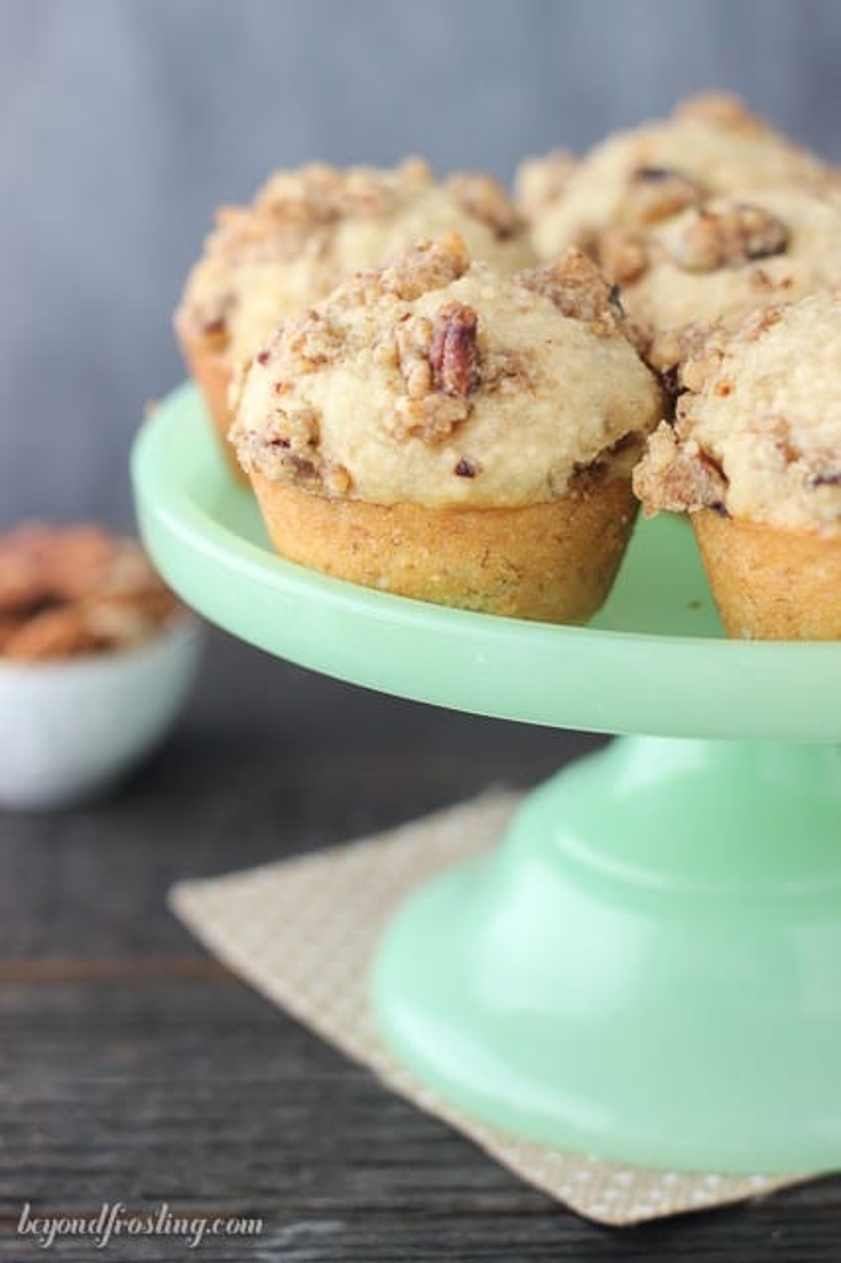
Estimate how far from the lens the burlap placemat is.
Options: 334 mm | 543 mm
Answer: 543 mm
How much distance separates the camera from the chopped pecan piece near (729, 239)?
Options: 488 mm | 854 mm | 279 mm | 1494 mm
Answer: 488 mm
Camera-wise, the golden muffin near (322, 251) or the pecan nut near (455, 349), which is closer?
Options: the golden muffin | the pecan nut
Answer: the pecan nut
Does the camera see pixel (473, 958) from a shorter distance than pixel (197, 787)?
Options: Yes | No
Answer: Yes
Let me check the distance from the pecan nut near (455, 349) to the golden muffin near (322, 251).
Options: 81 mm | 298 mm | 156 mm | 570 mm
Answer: 81 mm
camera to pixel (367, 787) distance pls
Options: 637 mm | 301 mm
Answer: 637 mm
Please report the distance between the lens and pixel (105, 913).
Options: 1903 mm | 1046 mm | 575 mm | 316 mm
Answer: 575 mm
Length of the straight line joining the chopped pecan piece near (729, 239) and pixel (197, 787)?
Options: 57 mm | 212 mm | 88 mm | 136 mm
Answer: 212 mm
